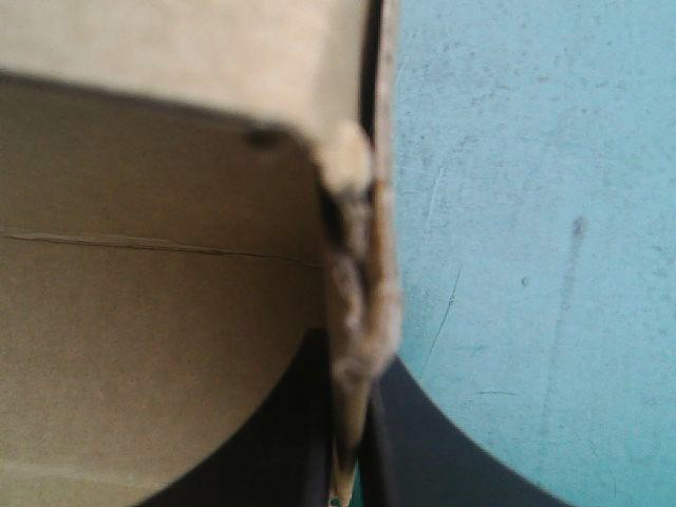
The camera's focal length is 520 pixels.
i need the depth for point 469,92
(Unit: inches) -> 10.4 in
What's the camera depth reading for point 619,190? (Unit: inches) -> 10.2 in
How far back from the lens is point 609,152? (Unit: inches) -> 10.3 in
